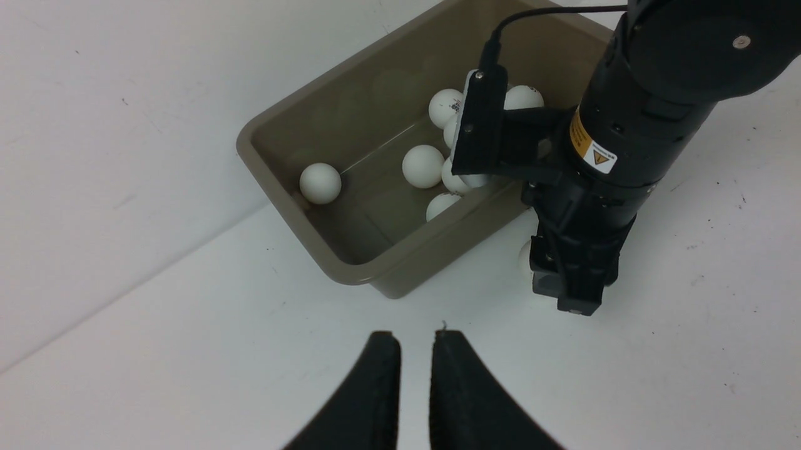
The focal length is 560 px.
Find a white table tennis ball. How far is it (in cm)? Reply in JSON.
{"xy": [423, 160], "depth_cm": 50.3}
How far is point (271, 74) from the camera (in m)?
0.503
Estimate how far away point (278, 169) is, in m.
0.531
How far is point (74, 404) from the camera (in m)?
0.486
